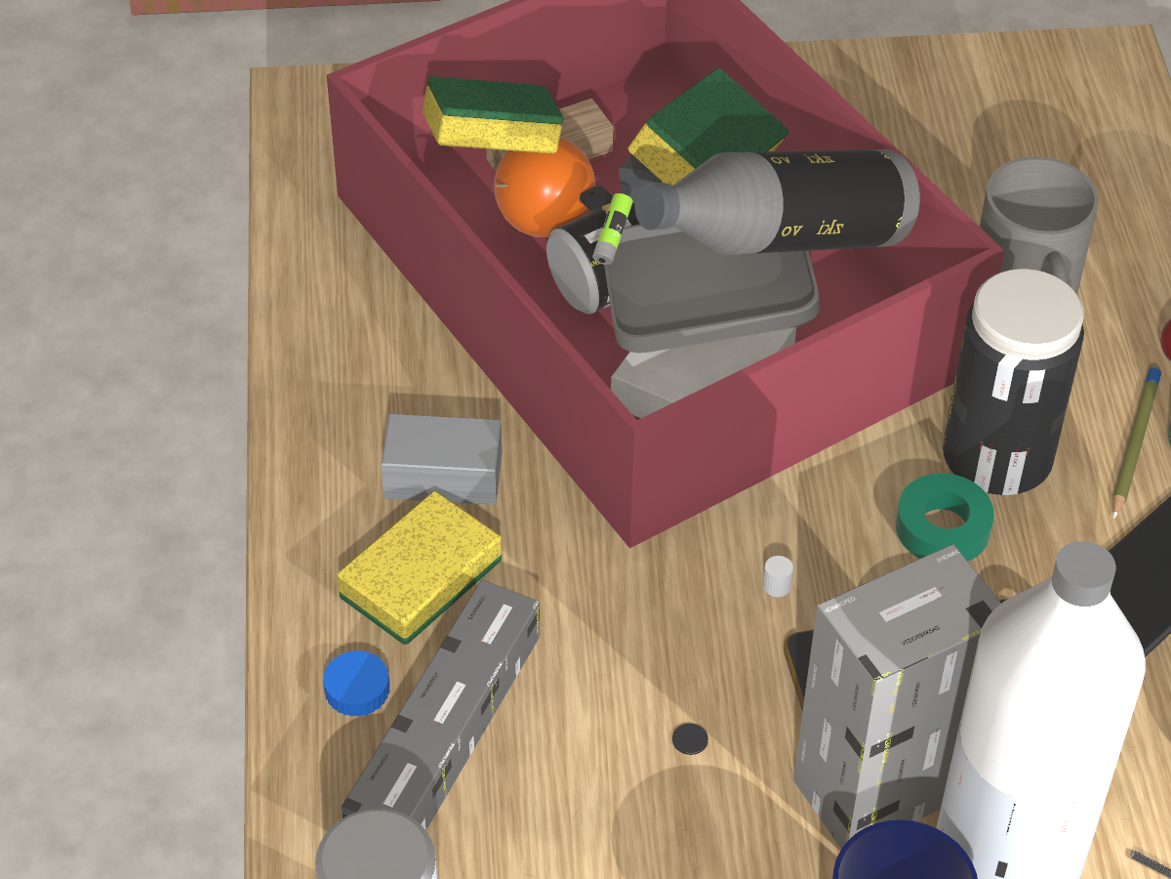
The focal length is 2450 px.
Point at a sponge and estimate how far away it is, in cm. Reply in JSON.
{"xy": [420, 566], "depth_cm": 159.4}
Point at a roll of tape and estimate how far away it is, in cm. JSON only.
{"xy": [948, 498], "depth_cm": 165.3}
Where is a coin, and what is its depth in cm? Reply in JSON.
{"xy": [690, 738], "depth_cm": 153.8}
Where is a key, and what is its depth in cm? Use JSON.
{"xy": [596, 199], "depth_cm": 175.2}
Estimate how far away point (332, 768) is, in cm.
152.4
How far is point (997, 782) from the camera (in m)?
1.33
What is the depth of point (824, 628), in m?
1.39
